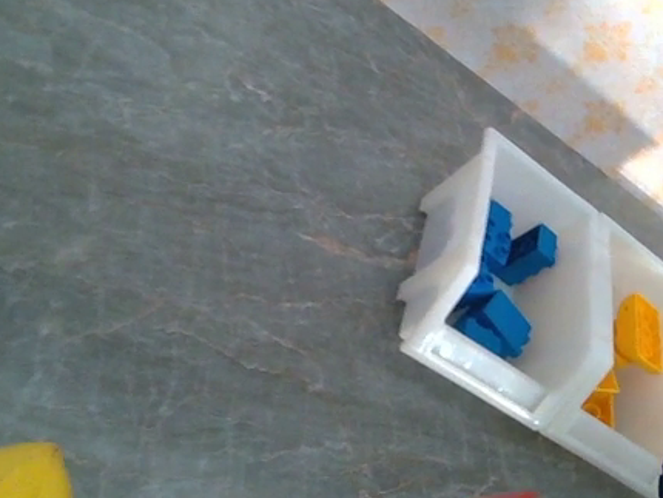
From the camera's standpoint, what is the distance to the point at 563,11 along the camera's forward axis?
59.8cm

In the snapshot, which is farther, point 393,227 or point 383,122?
point 383,122

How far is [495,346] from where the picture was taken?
0.410m

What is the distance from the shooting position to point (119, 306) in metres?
0.321

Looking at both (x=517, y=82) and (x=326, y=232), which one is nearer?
(x=326, y=232)

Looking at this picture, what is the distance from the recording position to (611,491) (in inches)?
18.03

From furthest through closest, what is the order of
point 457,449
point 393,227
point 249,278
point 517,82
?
point 517,82, point 393,227, point 457,449, point 249,278

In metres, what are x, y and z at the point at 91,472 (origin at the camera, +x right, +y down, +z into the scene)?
(-0.109, 0.102, 0.279)

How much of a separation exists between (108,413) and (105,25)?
253 millimetres

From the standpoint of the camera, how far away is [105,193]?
0.346m

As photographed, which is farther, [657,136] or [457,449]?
[657,136]

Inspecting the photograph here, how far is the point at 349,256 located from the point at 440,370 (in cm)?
10.0

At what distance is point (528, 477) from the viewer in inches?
16.49

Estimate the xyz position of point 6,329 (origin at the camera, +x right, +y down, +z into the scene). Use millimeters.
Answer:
(-152, 38, 287)

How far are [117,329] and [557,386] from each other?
0.279 metres

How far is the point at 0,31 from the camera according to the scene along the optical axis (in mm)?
357

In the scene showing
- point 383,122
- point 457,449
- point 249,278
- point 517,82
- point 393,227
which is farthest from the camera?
point 517,82

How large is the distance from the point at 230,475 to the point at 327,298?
0.423 ft

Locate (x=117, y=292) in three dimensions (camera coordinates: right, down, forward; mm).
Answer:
(-113, 23, 324)

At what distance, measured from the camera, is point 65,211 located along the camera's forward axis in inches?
12.94

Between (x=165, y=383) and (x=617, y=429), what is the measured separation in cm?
37.8

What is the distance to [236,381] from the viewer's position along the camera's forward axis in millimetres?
337

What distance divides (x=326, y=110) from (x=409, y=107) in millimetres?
101
